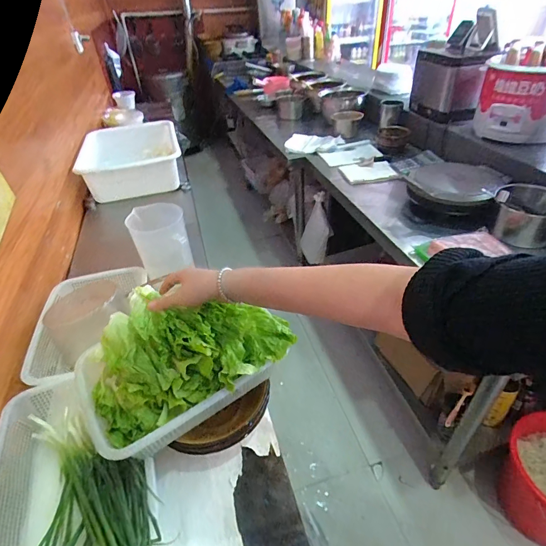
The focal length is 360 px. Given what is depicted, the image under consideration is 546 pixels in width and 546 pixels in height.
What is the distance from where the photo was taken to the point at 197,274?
497 mm

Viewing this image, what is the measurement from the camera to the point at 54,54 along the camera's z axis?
121.5 centimetres

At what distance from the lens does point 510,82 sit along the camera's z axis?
1081mm

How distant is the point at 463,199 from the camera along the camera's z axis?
1.02 meters

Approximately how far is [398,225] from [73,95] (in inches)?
48.10

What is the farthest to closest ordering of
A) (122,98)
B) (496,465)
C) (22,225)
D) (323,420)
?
(122,98), (323,420), (496,465), (22,225)

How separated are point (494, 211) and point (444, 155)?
378 mm

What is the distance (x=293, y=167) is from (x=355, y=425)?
3.473ft

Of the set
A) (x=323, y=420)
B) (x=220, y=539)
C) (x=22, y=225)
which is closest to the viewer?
(x=220, y=539)

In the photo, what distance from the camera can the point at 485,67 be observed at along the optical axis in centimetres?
117.5

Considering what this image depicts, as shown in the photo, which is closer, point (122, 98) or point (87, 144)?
point (87, 144)

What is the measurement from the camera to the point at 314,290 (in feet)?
1.39

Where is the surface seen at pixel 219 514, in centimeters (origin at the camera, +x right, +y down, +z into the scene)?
(-7.7, 35.0, 51.8)

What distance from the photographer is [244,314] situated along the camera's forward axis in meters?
0.54

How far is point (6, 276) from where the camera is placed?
2.269ft

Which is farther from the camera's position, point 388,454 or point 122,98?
point 122,98

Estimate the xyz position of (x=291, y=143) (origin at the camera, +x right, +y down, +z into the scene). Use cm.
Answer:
(7.7, -54.9, 151.6)

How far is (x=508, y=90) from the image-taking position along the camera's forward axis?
1.09 meters

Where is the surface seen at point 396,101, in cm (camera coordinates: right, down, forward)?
(53.3, -73.7, 153.7)

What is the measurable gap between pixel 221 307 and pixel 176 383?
0.13 meters

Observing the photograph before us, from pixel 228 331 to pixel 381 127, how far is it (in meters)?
1.29

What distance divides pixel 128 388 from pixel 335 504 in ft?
3.32

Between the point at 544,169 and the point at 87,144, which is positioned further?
the point at 87,144
